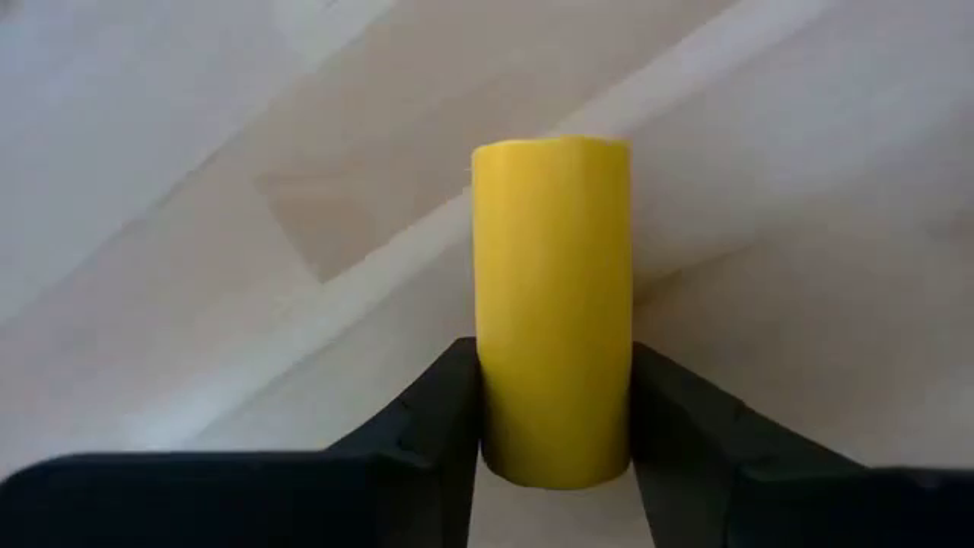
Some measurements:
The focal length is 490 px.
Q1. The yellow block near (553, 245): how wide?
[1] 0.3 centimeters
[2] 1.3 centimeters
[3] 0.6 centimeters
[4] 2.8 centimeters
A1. [4] 2.8 centimeters

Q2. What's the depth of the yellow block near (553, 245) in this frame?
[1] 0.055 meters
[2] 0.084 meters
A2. [2] 0.084 meters

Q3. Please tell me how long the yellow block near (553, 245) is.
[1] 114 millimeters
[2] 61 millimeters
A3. [2] 61 millimeters

